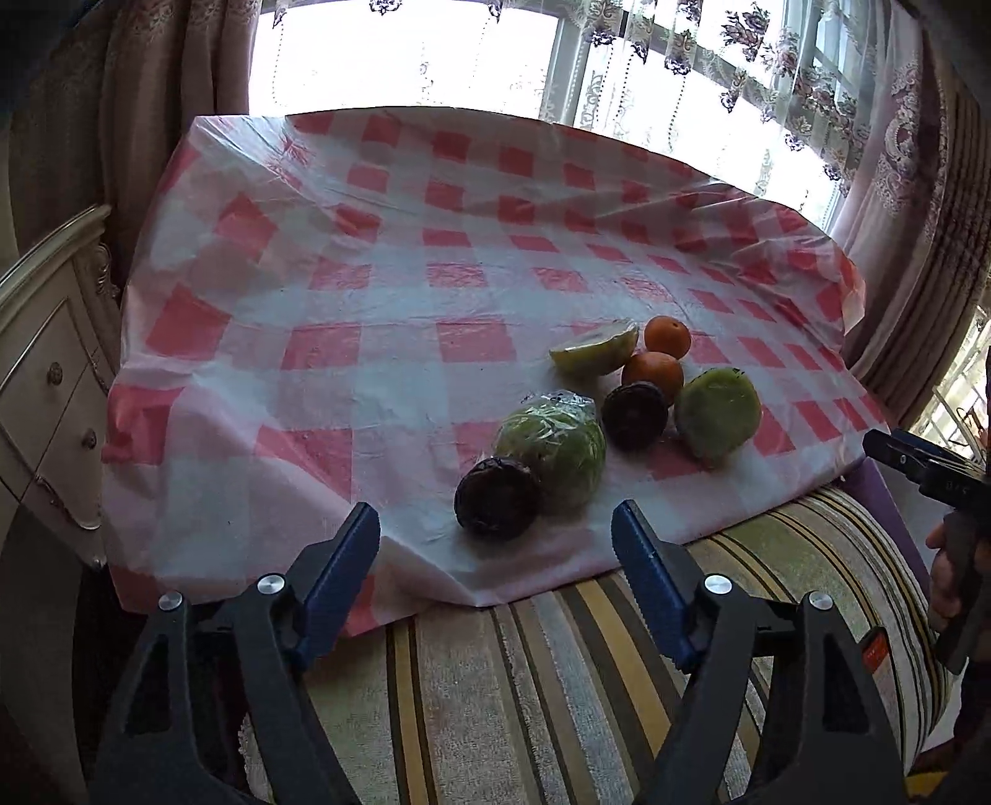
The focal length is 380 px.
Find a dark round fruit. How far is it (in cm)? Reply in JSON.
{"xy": [495, 500], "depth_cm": 16.4}
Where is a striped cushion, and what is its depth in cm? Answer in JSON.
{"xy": [557, 668], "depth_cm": 12.5}
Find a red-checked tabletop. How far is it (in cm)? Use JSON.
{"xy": [371, 278], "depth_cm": 33.1}
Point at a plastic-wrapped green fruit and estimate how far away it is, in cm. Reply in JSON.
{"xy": [550, 448], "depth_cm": 17.8}
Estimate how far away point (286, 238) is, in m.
0.297
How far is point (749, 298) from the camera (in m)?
0.509
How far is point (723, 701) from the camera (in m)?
0.039
